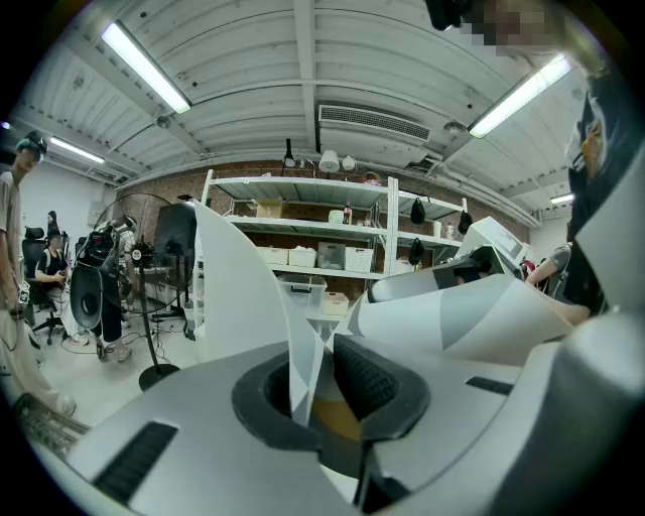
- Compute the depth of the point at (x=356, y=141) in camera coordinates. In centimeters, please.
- 162.3 centimeters, roughly.
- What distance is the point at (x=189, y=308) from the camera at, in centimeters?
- 147.2 centimeters, roughly.
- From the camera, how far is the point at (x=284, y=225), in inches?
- Roughly 56.0 inches.
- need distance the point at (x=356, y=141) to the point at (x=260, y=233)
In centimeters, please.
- approx 173.0 centimeters
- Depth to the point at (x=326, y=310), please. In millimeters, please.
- About 1410 millimeters.
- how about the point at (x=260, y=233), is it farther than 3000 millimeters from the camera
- no
